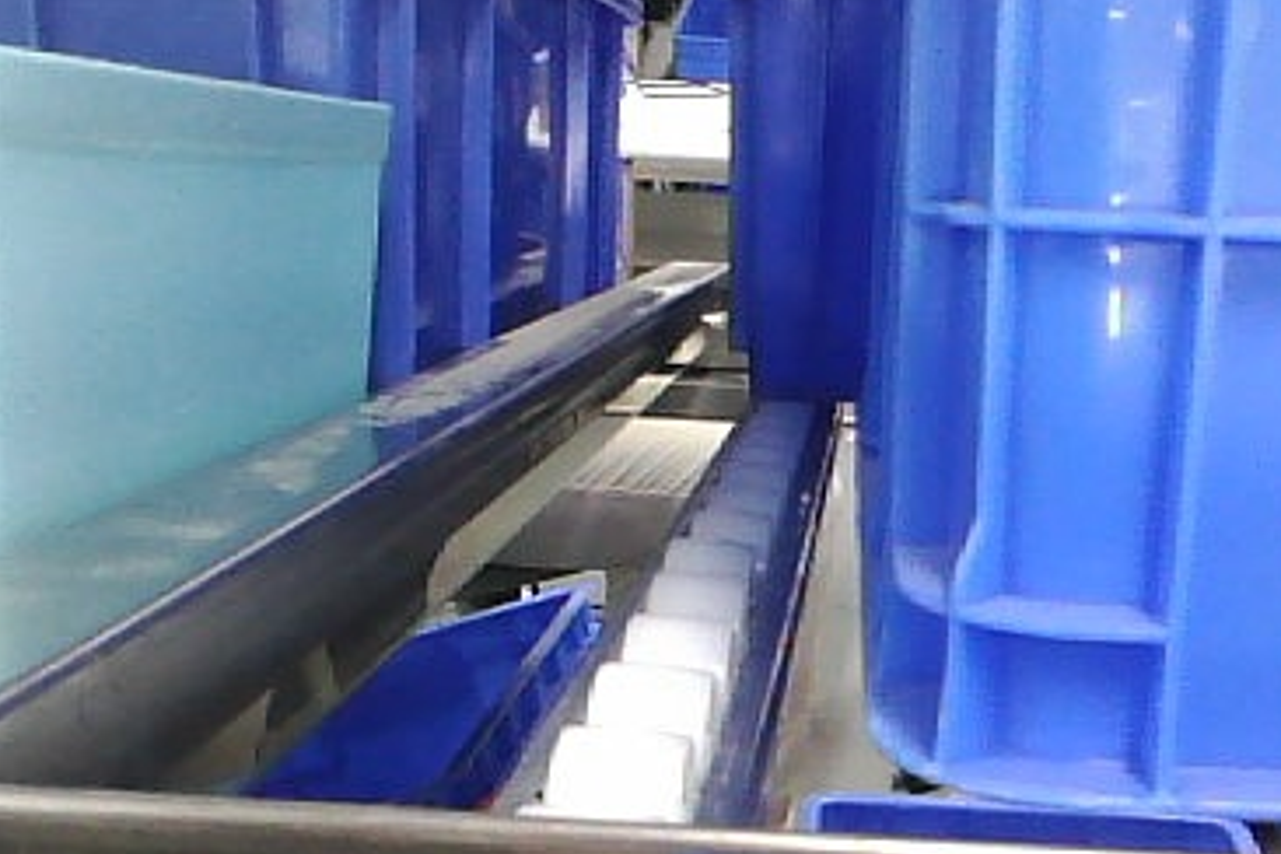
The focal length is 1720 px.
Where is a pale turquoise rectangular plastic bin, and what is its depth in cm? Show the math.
Pixel: (22, 285)
Edges: (47, 57), (47, 526)
Size in the image = 526 - 57 = 469 px
Actual size: about 8.8 cm
Depth = focal length * actual size / size in the image = 1720 * 8.8 / 469 = 32.3 cm
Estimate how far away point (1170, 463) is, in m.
0.252
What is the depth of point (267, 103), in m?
0.431
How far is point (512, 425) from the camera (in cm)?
55.3
